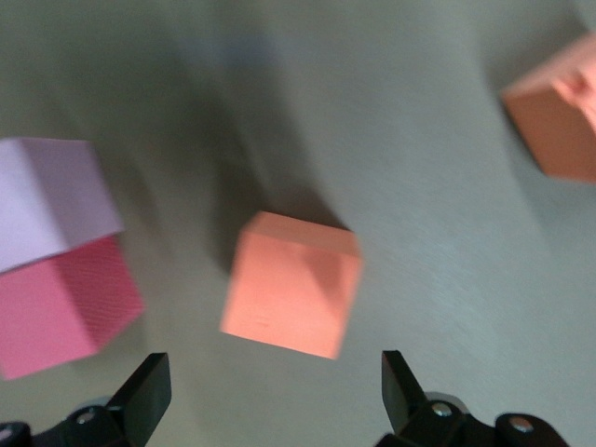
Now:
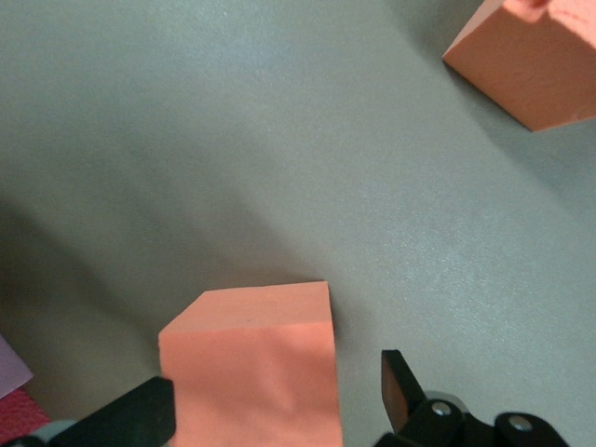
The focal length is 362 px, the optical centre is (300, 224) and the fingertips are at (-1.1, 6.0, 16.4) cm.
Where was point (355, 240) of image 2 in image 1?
[384, 210]
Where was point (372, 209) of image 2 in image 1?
[405, 192]
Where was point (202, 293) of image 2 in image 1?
[263, 210]
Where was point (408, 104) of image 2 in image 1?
[460, 122]
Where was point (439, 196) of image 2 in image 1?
[457, 199]
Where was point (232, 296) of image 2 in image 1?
[286, 221]
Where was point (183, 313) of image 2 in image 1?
[252, 220]
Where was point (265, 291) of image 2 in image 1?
[310, 225]
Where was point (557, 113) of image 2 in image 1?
[567, 171]
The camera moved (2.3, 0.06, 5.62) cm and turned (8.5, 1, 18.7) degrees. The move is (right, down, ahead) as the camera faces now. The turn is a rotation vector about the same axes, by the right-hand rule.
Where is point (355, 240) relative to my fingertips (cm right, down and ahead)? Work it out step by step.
Same point in image 1: (384, 210)
Lens distortion: small
Corrected for the turn = (384, 210) rotated by (-8.5, -1, -18.7) degrees = (377, 238)
Shift in x = 377 - 355 = 22 px
Pixels from centre = 377 - 300 = 77 px
Depth = (focal length · move right - pixels from centre · move ahead) / shift = (362 · 2.3 - 77 · 5.62) / 22 = (832.6 - 432.74) / 22 = 399.86 / 22 = 18.2 cm
Right of the camera = (x - centre x) · depth / focal length = (355 - 300) · 18.2 / 362 = 2.8 cm
Down from the camera = (y - centre y) · depth / focal length = (240 - 224) · 18.2 / 362 = 0.8 cm
Offset = (right, down, depth) - fingertips = (2.8, 0.8, 18.2) - (-1.1, 6.0, 16.4) = (3.9, -5.2, 1.8) cm
Between the fingers? no
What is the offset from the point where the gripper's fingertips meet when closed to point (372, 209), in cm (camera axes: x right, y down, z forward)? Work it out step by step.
Same point in image 1: (405, 192)
Lens distortion: small
Corrected for the turn = (405, 192) rotated by (-8.5, -1, -18.7) degrees = (390, 214)
Shift in x = 390 - 372 = 18 px
Pixels from centre = 390 - 300 = 90 px
Depth = (focal length · move right - pixels from centre · move ahead) / shift = (362 · 2.3 - 90 · 5.62) / 18 = (832.6 - 505.8) / 18 = 326.8 / 18 = 18.2 cm
Right of the camera = (x - centre x) · depth / focal length = (372 - 300) · 18.2 / 362 = 3.6 cm
Down from the camera = (y - centre y) · depth / focal length = (209 - 224) · 18.2 / 362 = -0.8 cm
Offset = (right, down, depth) - fingertips = (3.6, -0.8, 18.2) - (-1.1, 6.0, 16.4) = (4.7, -6.8, 1.8) cm
Between the fingers? no
